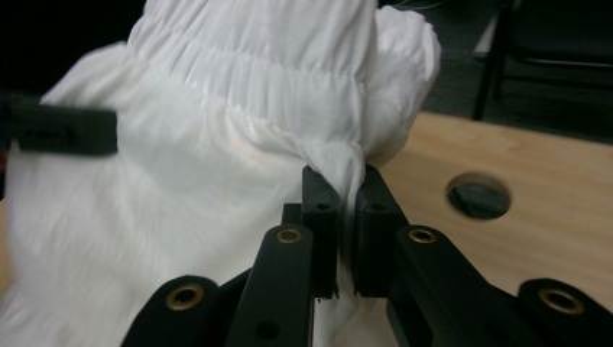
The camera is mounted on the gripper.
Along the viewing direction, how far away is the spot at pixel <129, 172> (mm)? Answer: 151 mm
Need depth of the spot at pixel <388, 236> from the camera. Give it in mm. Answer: 78 mm
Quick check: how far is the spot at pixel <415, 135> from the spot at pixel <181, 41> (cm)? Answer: 24.4 cm
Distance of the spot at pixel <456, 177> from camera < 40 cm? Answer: Yes
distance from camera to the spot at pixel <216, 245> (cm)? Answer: 11.7 cm
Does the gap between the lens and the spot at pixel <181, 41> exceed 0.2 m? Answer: No
